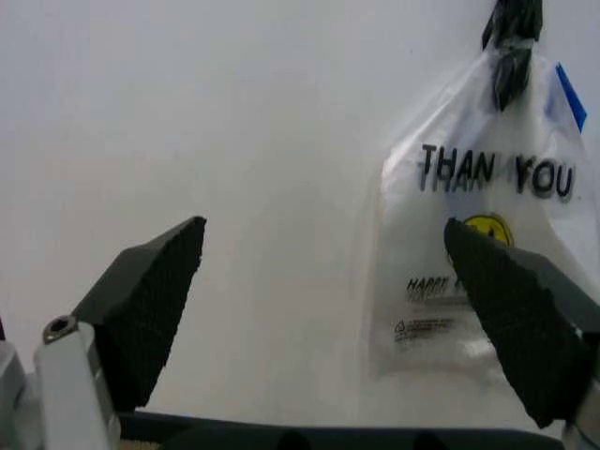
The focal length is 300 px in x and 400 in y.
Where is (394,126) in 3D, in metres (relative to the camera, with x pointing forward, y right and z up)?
(0.430, 0.137, 0.106)

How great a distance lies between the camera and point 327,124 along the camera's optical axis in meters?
0.43

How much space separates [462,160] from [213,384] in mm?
489

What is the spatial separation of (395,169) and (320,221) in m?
0.12

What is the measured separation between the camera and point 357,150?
440 mm

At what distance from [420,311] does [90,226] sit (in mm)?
528

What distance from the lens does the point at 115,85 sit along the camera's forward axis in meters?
0.43

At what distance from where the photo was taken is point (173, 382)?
0.55 m

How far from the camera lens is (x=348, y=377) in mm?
536

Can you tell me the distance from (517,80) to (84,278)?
26.88 inches

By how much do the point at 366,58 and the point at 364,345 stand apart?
0.34 metres

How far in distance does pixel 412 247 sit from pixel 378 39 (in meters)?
0.21

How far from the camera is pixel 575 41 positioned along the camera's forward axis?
398 mm

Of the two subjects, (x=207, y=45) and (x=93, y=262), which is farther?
(x=93, y=262)

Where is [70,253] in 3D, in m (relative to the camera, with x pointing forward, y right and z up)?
(0.495, -0.371, -0.033)

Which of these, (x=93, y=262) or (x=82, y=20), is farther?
(x=93, y=262)

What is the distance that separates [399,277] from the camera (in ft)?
1.42

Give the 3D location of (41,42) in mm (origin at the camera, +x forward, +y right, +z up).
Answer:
(419, -353, 190)

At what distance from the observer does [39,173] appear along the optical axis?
18.28 inches

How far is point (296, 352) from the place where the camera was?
1.728ft

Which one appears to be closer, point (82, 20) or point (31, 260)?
point (82, 20)
